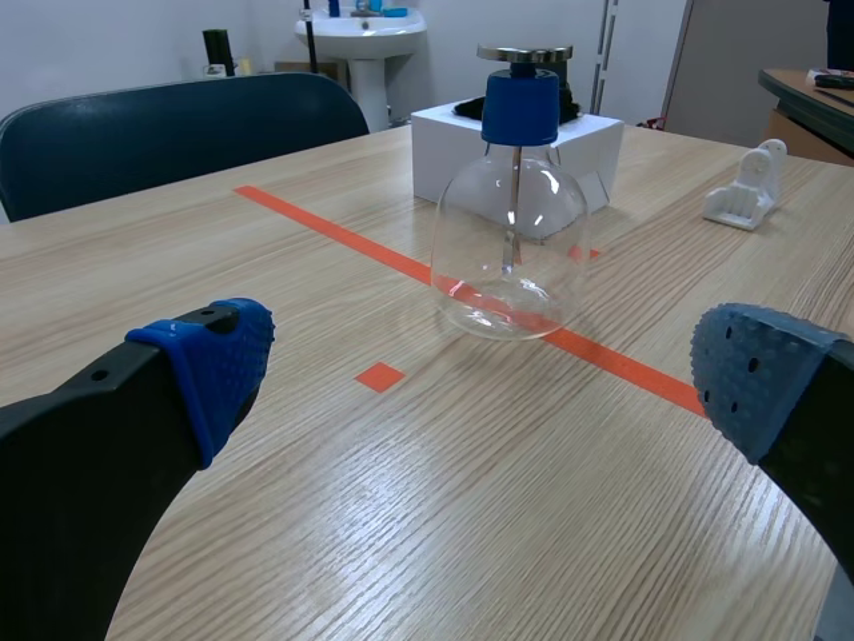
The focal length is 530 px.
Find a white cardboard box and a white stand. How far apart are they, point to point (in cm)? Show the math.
White cardboard box: pixel (446, 139), depth ≈ 45.6 cm
White stand: pixel (739, 206), depth ≈ 46.3 cm
Difference in the image plane ≈ 26.7 cm
Depth difference = 46.3 - 45.6 = 0.7 cm
Distance = √(difference in the image plane² + depth difference²) = √(26.7² + 0.7²) = 26.7 cm
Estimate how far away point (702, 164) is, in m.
0.616
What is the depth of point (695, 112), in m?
2.413
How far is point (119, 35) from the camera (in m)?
1.415
